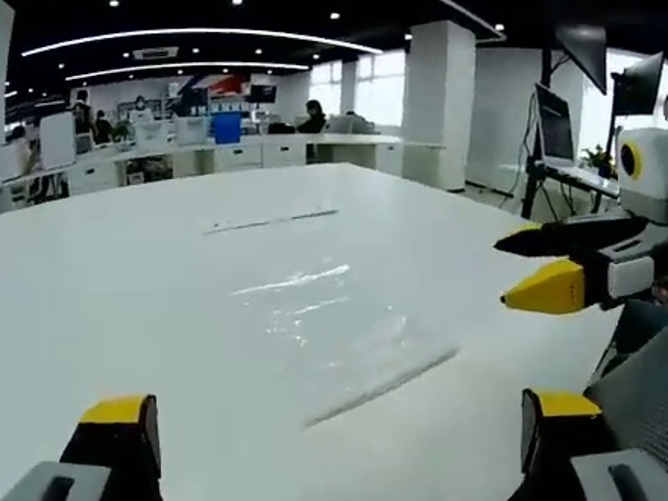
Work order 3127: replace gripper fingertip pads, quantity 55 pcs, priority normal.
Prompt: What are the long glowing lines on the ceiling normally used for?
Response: Lighting the room

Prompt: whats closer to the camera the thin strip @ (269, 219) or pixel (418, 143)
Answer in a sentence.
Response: Measured from the camera, the closer of the thin strip @ (269, 219) and pixel (418, 143) is the thin strip @ (269, 219).

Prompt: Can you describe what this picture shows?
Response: Black and yellow robot grippers are poised around a white surface with a clear, shiny plastic item on it, in an office with people working in the background.

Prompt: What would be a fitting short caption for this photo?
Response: Robot grippers at an office table

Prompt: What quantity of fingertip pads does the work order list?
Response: 55 pcs

